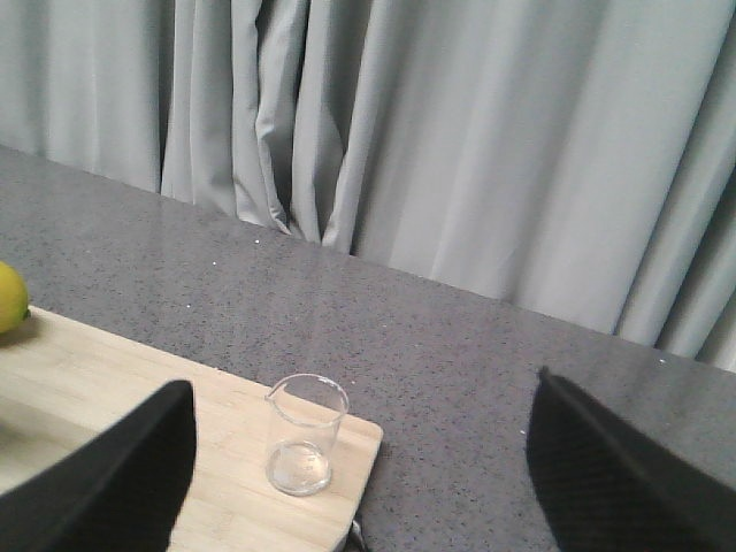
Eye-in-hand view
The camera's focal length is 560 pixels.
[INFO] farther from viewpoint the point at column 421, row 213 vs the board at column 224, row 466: The point at column 421, row 213.
